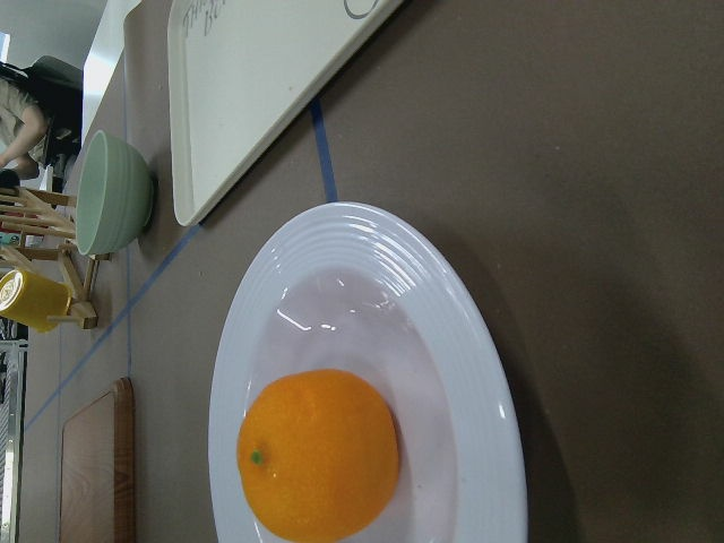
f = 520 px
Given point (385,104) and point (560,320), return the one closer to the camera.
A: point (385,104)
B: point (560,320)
B
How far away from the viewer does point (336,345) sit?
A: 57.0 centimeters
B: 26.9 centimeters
B
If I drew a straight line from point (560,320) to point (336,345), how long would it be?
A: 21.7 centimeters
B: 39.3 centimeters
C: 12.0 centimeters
C
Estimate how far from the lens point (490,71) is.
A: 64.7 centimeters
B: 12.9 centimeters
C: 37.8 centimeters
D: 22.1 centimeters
D
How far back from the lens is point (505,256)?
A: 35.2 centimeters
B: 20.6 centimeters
B
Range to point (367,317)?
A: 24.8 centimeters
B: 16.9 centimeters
A
